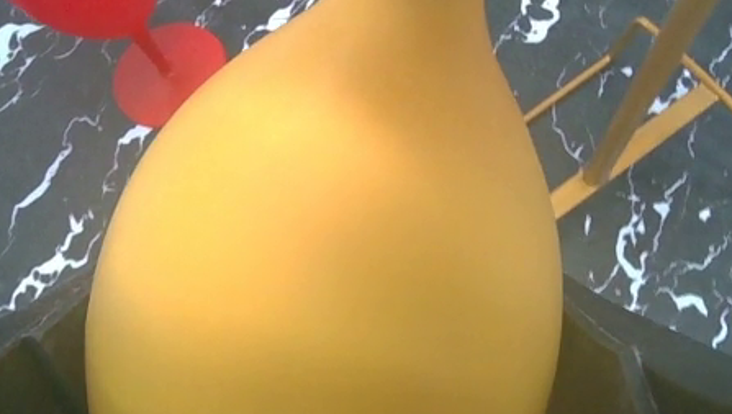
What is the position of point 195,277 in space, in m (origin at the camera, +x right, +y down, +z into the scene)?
(-0.020, 0.008, 0.081)

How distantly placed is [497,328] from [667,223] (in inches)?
12.68

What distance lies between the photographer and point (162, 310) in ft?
0.28

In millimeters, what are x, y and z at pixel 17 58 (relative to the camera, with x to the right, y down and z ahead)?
(-234, -100, 458)

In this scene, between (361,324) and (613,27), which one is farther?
(613,27)

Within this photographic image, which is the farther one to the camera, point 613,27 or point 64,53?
point 64,53

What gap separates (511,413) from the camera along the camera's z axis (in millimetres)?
96

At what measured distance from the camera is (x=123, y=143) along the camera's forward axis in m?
0.43

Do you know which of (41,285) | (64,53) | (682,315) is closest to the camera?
(682,315)

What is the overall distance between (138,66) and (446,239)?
40.5 centimetres

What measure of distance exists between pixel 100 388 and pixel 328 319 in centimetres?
3.8

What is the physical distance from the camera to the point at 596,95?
0.40m

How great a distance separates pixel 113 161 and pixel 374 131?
1.258 feet

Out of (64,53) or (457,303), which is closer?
(457,303)

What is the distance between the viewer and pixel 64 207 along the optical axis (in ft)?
1.38

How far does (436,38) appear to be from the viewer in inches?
2.81

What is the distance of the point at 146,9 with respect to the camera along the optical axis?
0.35m

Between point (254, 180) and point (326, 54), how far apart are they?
0.02 meters

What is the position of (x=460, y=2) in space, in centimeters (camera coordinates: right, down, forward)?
(0.9, -2.0, 7.0)

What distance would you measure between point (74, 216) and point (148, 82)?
95mm

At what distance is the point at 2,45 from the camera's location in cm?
46.3

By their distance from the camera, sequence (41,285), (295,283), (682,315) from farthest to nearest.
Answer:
(41,285)
(682,315)
(295,283)

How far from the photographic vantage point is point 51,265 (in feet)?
1.34
